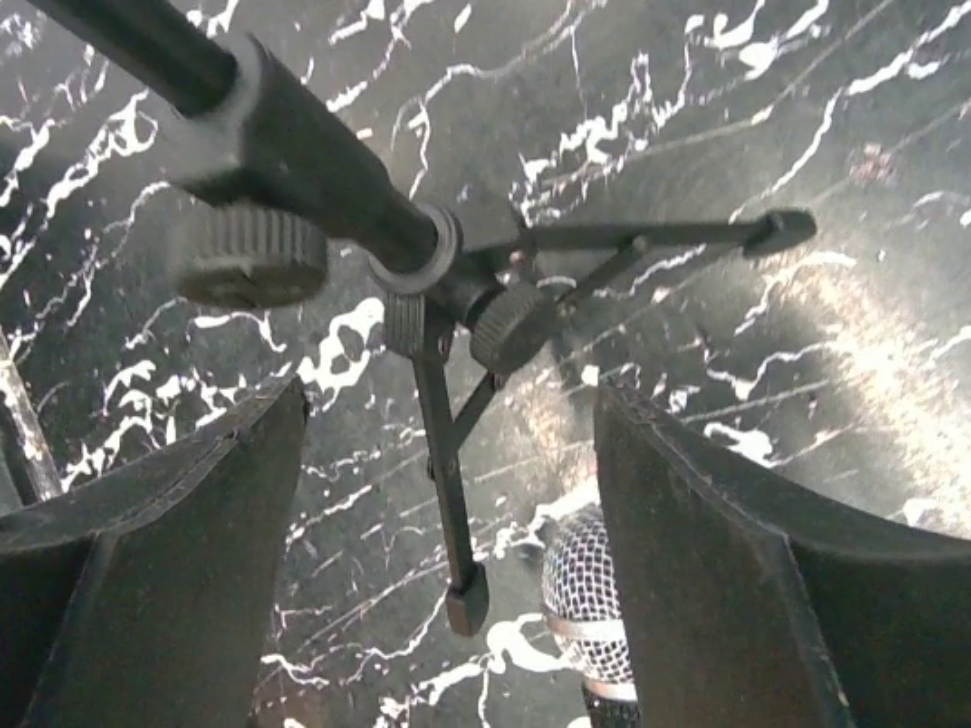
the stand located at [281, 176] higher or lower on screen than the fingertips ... Higher.
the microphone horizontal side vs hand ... Right.
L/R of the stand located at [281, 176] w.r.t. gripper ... Left.
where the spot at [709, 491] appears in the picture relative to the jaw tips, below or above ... Below.
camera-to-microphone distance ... 20 cm.
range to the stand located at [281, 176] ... 10 cm.
